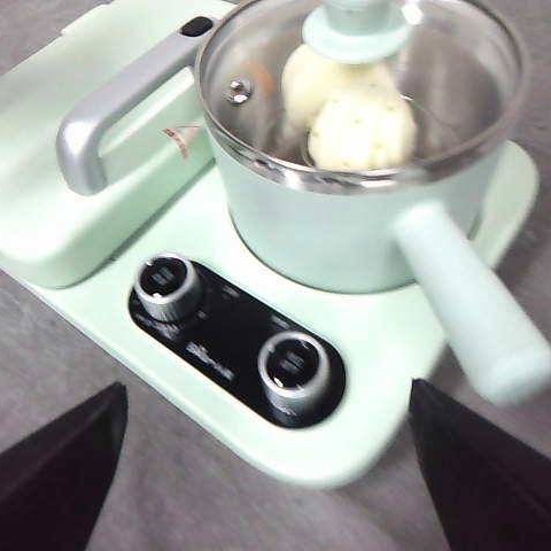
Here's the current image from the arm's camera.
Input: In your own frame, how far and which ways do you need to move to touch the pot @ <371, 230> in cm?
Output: 4.7 cm to the right, 0.5 cm up, 12.4 cm forward
